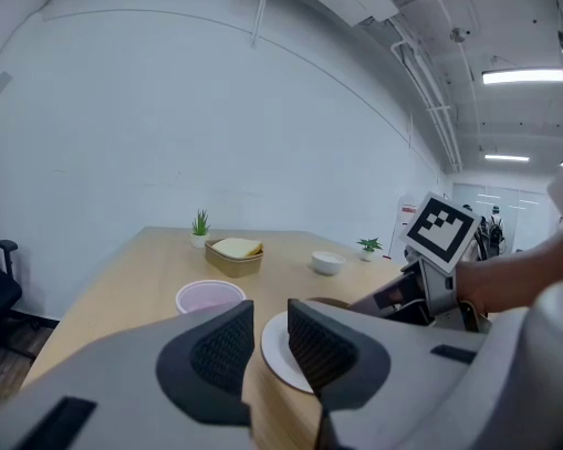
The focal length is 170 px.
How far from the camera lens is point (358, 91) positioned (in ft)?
4.585

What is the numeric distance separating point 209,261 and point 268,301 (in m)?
0.217

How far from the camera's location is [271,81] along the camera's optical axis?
926 millimetres

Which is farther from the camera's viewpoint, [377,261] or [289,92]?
[289,92]

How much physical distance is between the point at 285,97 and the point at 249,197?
0.763 meters

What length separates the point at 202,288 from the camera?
186 mm

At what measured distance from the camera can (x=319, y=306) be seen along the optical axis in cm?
9.7

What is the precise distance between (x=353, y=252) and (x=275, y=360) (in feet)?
2.292

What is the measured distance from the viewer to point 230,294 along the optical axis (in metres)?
0.193

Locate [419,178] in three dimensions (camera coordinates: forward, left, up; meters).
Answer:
(2.607, -2.597, 0.846)

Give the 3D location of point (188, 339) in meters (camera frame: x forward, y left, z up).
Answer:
(0.059, 0.040, -0.051)

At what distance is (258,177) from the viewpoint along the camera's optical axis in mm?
1006

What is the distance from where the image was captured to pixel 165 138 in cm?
69.4

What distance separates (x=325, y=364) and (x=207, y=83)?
3.933 feet

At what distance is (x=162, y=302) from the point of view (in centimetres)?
23.1

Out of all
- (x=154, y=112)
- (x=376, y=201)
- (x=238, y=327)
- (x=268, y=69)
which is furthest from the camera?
(x=376, y=201)

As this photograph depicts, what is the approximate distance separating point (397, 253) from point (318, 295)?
7.995ft

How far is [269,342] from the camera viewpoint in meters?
0.197

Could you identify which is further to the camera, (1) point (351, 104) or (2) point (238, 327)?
(1) point (351, 104)

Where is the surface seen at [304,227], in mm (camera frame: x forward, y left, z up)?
(1261, -176, -17)

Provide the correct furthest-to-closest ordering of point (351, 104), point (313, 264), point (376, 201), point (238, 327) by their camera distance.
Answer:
1. point (376, 201)
2. point (351, 104)
3. point (313, 264)
4. point (238, 327)

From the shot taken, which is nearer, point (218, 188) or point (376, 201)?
point (218, 188)

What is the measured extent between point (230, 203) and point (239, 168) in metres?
0.218
